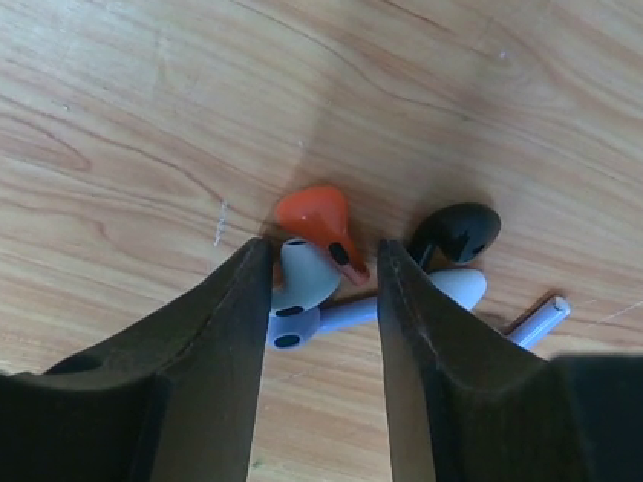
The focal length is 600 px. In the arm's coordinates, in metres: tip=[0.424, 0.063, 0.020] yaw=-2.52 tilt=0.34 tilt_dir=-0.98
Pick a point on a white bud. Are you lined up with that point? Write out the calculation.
White bud: at (300, 274)
Spot straight below the gripper: (323, 255)
Error right in the picture ≈ -0.005 m
Error up in the picture ≈ -0.004 m
Picture right, in the arm's axes = (cos(yaw), sin(yaw)) = (cos(-2.52), sin(-2.52)) = (-0.813, -0.582)
Picture up, in the arm's axes = (-sin(yaw), cos(yaw)) = (0.582, -0.813)
Move = error right × picture right + error up × picture up = -0.005 × (-0.813, -0.582) + (-0.004) × (0.582, -0.813) = (0.002, 0.006) m
Target = tip + move = (0.424, 0.063) + (0.002, 0.006) = (0.426, 0.069) m
Distance to move = √(0.002² + 0.006²) = 0.006 m
Lined up (within 0.02 m)? 0.006 < 0.02, so yes
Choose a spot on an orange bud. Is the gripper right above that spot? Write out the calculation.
Orange bud: at (319, 218)
Spot straight below the gripper: (323, 255)
Error right in the picture ≈ -0.001 m
Error up in the picture ≈ 0.012 m
Picture right, in the arm's axes = (cos(yaw), sin(yaw)) = (cos(-2.52), sin(-2.52)) = (-0.813, -0.582)
Picture up, in the arm's axes = (-sin(yaw), cos(yaw)) = (0.582, -0.813)
Move = error right × picture right + error up × picture up = -0.001 × (-0.813, -0.582) + 0.012 × (0.582, -0.813) = (0.008, -0.009) m
Target = tip + move = (0.424, 0.063) + (0.008, -0.009) = (0.432, 0.054) m
Distance to move = √(0.008² + (-0.009)²) = 0.012 m
Lined up (within 0.02 m)? 0.012 < 0.02, so yes
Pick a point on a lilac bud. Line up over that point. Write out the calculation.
Lilac bud: at (280, 323)
Spot straight below the gripper: (323, 255)
Error right in the picture ≈ -0.012 m
Error up in the picture ≈ -0.020 m
Picture right, in the arm's axes = (cos(yaw), sin(yaw)) = (cos(-2.52), sin(-2.52)) = (-0.813, -0.582)
Picture up, in the arm's axes = (-sin(yaw), cos(yaw)) = (0.582, -0.813)
Move = error right × picture right + error up × picture up = -0.012 × (-0.813, -0.582) + (-0.020) × (0.582, -0.813) = (-0.002, 0.023) m
Target = tip + move = (0.424, 0.063) + (-0.002, 0.023) = (0.422, 0.086) m
Distance to move = √((-0.002)² + 0.023²) = 0.023 m
Already lined up (within 0.02 m)? 0.023 ≥ 0.02, so no
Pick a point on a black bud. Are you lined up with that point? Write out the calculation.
Black bud: at (460, 231)
Spot straight below the gripper: (323, 255)
Error right in the picture ≈ 0.033 m
Error up in the picture ≈ 0.008 m
Picture right, in the arm's axes = (cos(yaw), sin(yaw)) = (cos(-2.52), sin(-2.52)) = (-0.813, -0.582)
Picture up, in the arm's axes = (-sin(yaw), cos(yaw)) = (0.582, -0.813)
Move = error right × picture right + error up × picture up = 0.033 × (-0.813, -0.582) + 0.008 × (0.582, -0.813) = (-0.022, -0.026) m
Target = tip + move = (0.424, 0.063) + (-0.022, -0.026) = (0.402, 0.037) m
Distance to move = √((-0.022)² + (-0.026)²) = 0.034 m
Lined up (within 0.02 m)? 0.034 ≥ 0.02, so no
